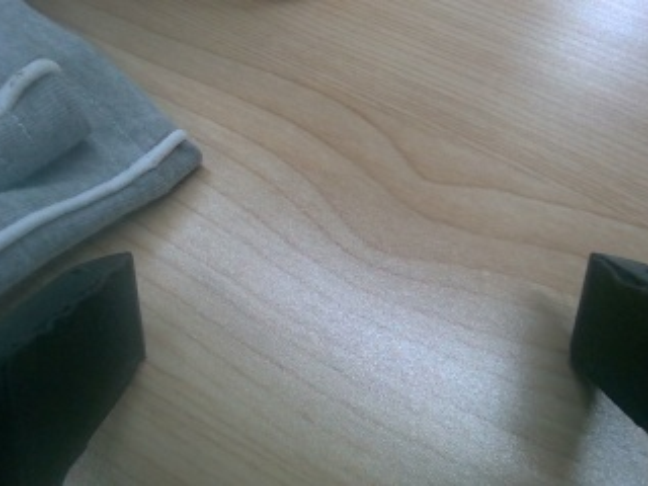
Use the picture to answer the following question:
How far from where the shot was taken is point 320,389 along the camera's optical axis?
0.092 metres

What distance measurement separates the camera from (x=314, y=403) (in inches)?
3.58

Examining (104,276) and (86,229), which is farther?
(86,229)

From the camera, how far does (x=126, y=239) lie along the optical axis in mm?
107

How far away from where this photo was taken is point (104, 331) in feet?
0.233

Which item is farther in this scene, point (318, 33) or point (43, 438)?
point (318, 33)

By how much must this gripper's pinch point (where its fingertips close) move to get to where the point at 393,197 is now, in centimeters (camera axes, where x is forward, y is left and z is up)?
(0.1, -1.1, 1.8)

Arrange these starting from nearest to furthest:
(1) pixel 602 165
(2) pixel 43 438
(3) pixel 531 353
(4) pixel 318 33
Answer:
(2) pixel 43 438
(3) pixel 531 353
(1) pixel 602 165
(4) pixel 318 33

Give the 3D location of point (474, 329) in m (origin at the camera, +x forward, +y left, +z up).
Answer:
(0.098, -0.034, -0.019)

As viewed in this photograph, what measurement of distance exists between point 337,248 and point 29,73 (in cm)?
7.5

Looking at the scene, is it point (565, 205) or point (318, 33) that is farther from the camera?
point (318, 33)

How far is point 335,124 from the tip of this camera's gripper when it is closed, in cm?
4.2

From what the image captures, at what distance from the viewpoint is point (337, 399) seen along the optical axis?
0.091 meters

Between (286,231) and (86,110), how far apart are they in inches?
2.26

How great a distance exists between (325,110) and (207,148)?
3.5cm

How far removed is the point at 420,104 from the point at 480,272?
0.053 metres

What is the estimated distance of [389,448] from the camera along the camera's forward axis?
0.088m

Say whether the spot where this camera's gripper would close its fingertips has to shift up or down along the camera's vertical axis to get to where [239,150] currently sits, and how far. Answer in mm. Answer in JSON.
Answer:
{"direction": "up", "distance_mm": 31}

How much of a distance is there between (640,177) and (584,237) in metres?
0.027

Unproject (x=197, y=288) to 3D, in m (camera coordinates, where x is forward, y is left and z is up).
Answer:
(0.102, 0.029, -0.011)

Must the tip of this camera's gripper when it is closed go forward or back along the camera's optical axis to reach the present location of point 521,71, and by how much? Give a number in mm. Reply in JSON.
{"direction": "forward", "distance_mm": 22}

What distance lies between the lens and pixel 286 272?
0.341 feet

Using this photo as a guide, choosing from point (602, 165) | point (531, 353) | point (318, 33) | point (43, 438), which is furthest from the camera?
point (318, 33)

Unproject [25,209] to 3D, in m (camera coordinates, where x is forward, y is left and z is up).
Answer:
(0.089, 0.062, 0.007)

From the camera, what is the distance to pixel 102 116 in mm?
106

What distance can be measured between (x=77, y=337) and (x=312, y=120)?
84 mm

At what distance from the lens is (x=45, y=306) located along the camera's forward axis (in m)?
0.063
